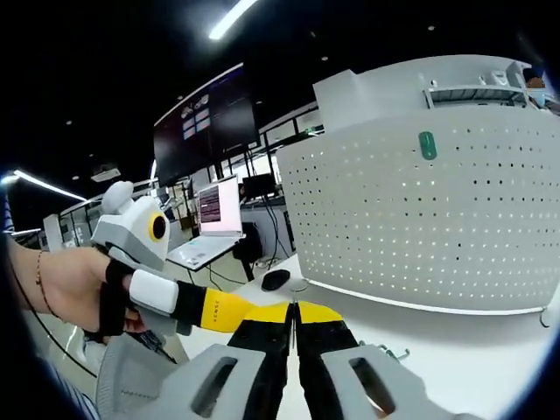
Question: How far does the camera sit from pixel (185,264)? I need it in cm.
Answer: 54.4 cm

Question: How far does the camera sit from pixel (286,327)? I need it in cm.
Answer: 7.5 cm

Question: How far does the camera sit from pixel (150,303)? I need it in cm.
Answer: 7.5 cm

Question: How far does the camera sit from pixel (390,250)? I need it in cm.
Answer: 31.0 cm

Question: How far does the camera sit from pixel (416,108)? I need it in cm.
Answer: 180.0 cm

Question: How far does the camera sit from pixel (241,144)? I need it in cm.
Answer: 56.7 cm

Question: does the camera sit more than 10 cm from pixel (164,256)
Answer: Yes

